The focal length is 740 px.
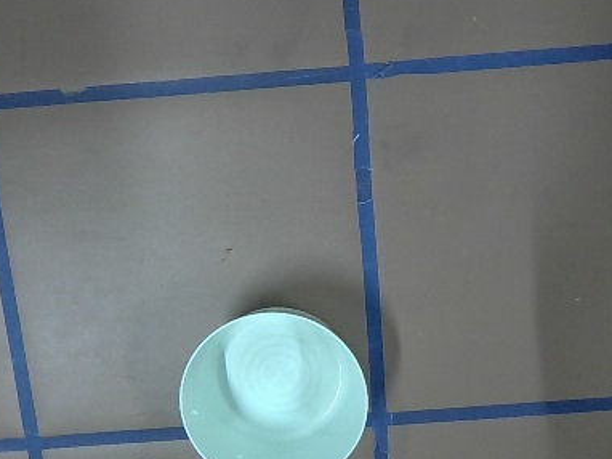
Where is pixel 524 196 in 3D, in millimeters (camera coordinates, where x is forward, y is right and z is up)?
(479, 142, 21)

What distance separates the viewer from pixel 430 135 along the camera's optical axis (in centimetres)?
47.3

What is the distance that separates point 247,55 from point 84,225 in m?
0.155

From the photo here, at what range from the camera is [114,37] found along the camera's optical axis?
0.470 metres

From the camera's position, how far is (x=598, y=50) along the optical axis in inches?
17.98

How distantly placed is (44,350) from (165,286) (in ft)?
0.312

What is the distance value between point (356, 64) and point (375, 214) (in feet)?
0.318

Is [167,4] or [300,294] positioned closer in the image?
[167,4]

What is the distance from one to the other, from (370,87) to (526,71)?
9.8 centimetres

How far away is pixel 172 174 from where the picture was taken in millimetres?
486

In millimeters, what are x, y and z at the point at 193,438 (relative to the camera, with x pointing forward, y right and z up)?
(476, -71, -132)

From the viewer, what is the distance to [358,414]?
0.476 metres

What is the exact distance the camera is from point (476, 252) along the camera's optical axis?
48.8 cm

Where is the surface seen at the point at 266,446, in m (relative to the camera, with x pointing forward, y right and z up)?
(0.506, -0.026, -0.146)

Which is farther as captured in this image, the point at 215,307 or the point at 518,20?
the point at 215,307

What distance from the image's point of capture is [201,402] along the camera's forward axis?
0.490 metres

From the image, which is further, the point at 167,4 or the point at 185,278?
the point at 185,278

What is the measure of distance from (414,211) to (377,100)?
7.6cm

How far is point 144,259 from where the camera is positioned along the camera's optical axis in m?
0.499

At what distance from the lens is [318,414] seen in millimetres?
514

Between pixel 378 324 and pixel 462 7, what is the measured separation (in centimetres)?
21.3
